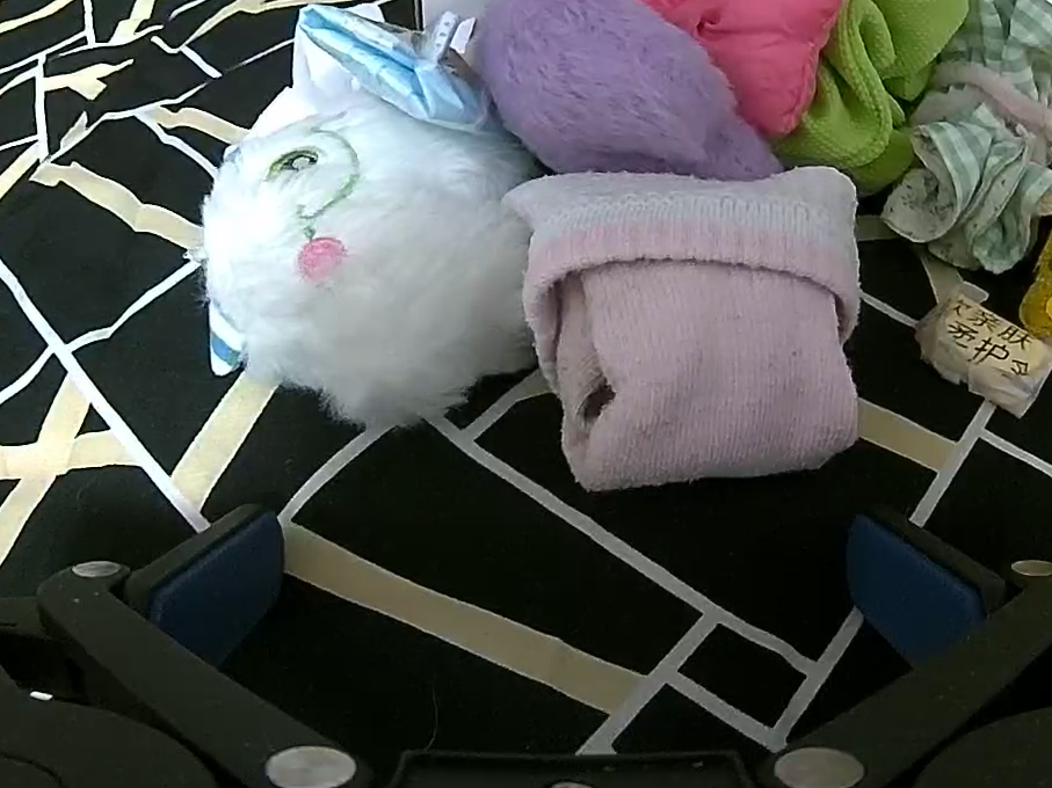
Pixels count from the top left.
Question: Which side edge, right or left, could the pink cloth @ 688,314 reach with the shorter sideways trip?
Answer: right

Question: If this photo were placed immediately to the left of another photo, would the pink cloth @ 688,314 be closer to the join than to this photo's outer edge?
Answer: yes

